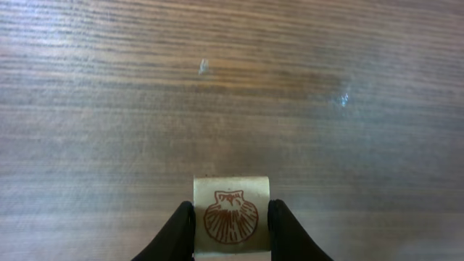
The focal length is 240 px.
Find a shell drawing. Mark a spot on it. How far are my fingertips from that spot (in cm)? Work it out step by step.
Where the fingertips would meet: pixel (230, 214), depth ≈ 9.5 cm
Shell drawing: pixel (230, 217), depth ≈ 9.2 cm
Ahead = object depth - fingertip depth = 9.2 - 9.5 = -0.3 cm
Right of the fingertips ≈ 0.0 cm
Down from the fingertips ≈ 0.0 cm
Straight-line distance = √(ahead² + right² + down²) = √((-0.3)² + 0.0² + 0.0²) = 0.3 cm
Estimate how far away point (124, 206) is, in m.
0.143
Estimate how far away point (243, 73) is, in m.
0.131
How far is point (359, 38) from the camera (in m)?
0.136
